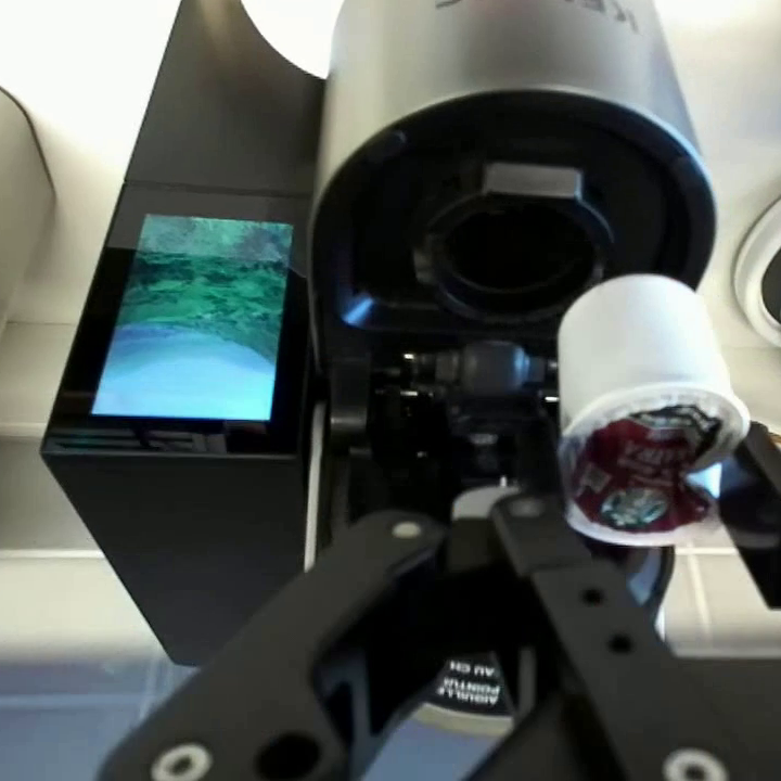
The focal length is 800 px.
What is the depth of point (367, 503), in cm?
25.7
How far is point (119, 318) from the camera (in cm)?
28.0
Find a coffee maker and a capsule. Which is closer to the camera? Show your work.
Coffee maker: pixel (510, 241), depth ≈ 23.9 cm
Capsule: pixel (650, 406), depth ≈ 15.7 cm
Comparison: 15.7 < 23.9
Closer to the camera: capsule
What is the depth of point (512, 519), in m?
0.12
